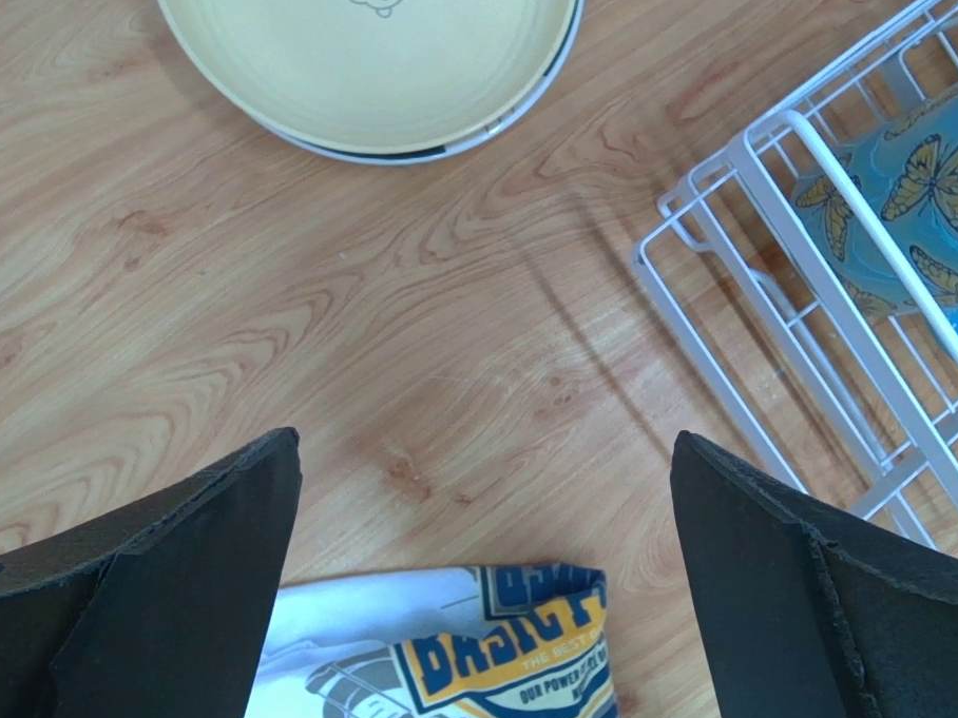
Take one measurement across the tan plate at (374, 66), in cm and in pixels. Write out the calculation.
Real size ≈ 16.1 cm
Edges: (198, 67), (545, 67)
Apparent size = 545 - 198 = 347 px
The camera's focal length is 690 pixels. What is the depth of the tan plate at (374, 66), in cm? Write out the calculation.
Distance from the camera = focal length * real size / apparent size = 690 * 16.1 / 347 = 32.0 cm
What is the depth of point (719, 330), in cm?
37.3
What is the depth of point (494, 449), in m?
0.359
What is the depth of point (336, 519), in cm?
34.9
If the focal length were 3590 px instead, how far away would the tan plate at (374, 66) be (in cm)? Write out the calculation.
Distance from the camera = focal length * real size / apparent size = 3590 * 16.1 / 347 = 166.6 cm
